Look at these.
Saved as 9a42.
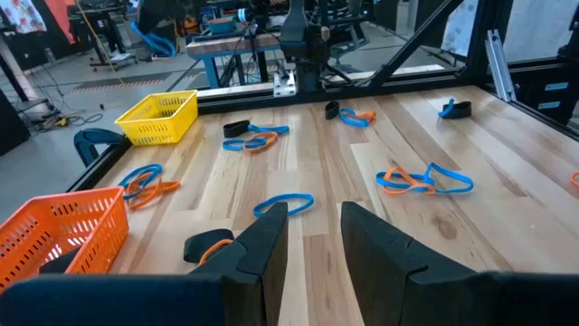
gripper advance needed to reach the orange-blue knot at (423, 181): 0.25 m
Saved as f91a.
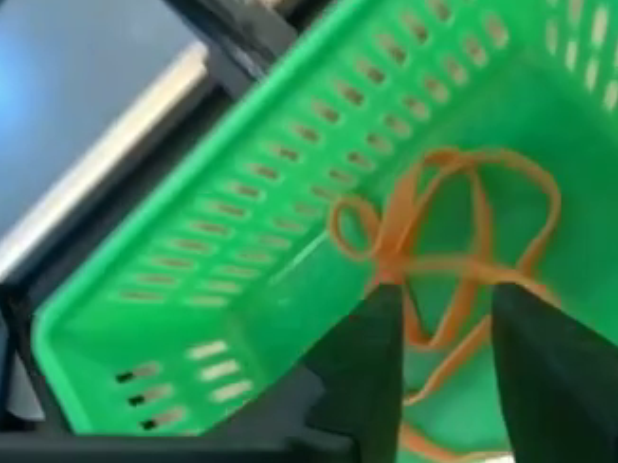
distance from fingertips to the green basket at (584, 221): 0.06 m
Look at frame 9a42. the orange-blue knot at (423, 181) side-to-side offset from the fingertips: right 0.16 m
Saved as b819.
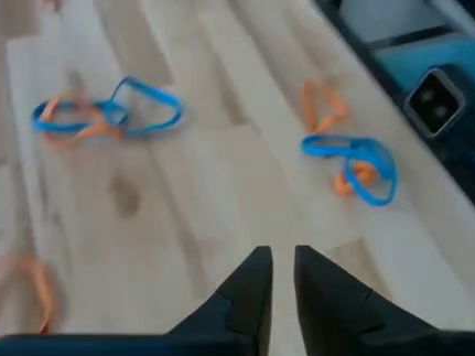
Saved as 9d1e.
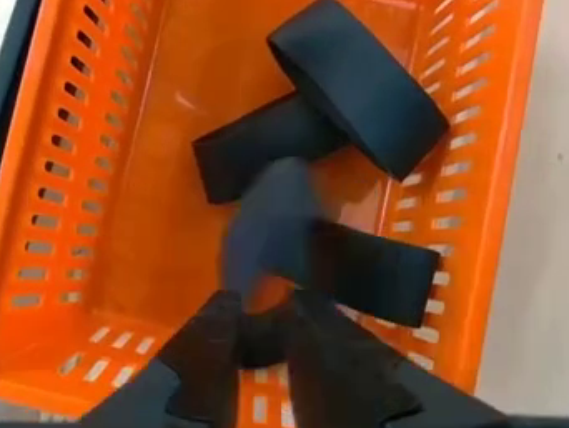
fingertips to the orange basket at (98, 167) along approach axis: 0.06 m
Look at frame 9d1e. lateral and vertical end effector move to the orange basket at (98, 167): left 0.05 m and up 0.02 m
